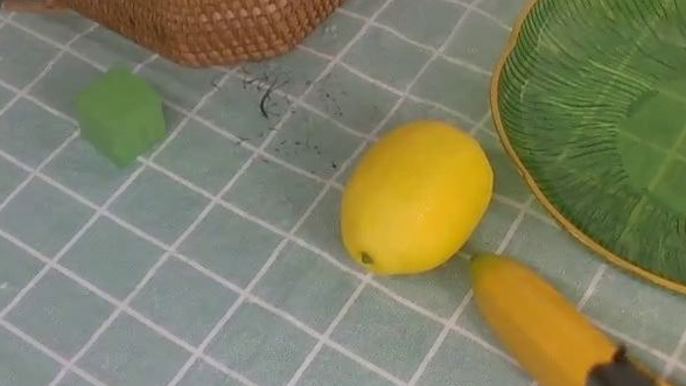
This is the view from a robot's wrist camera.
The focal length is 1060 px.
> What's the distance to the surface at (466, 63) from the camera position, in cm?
About 62.8 cm.
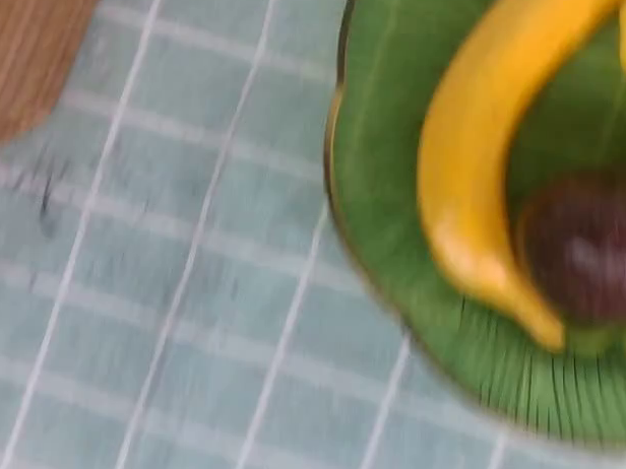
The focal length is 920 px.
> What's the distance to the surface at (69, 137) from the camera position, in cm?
About 39.9 cm.
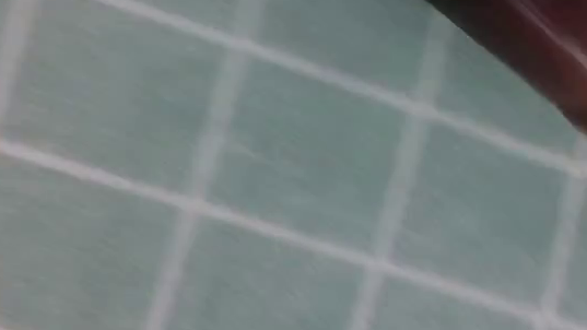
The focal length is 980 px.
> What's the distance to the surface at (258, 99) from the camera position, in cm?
About 24.7 cm.
